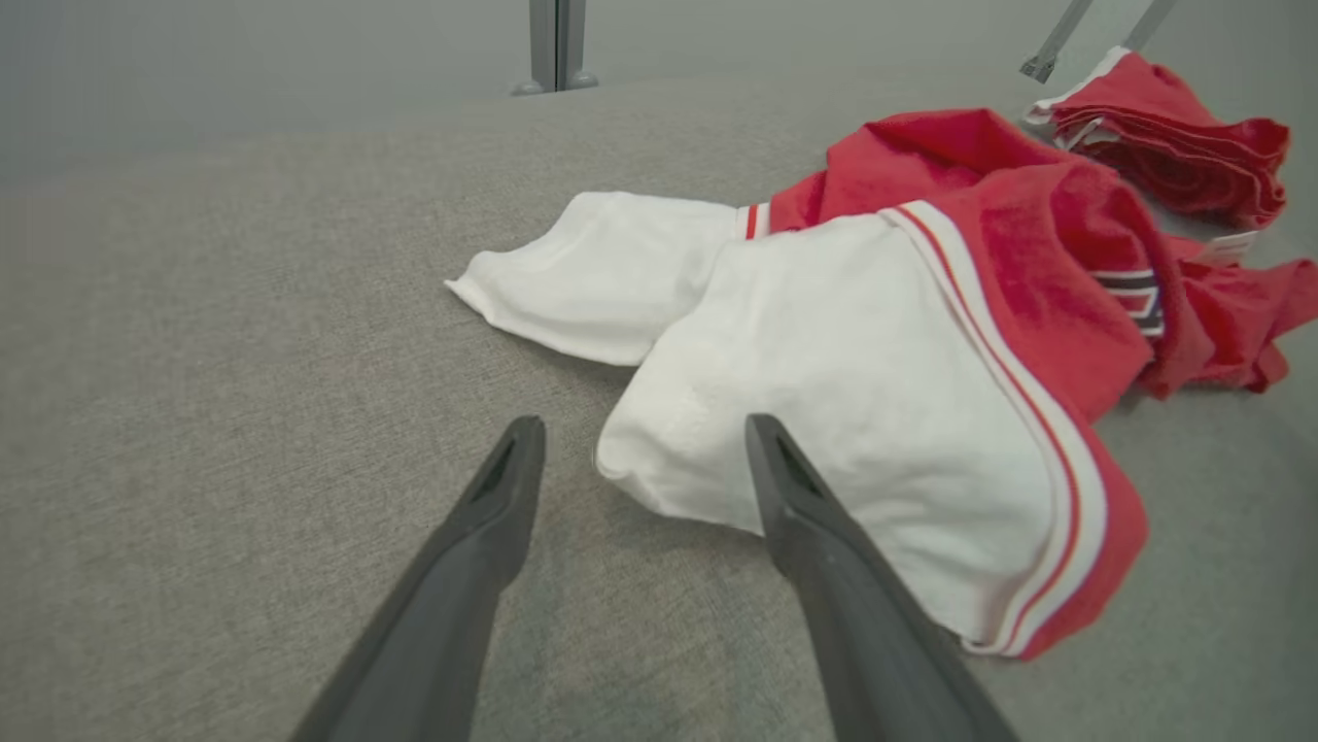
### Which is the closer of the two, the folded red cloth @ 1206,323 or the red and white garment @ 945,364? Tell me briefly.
the red and white garment

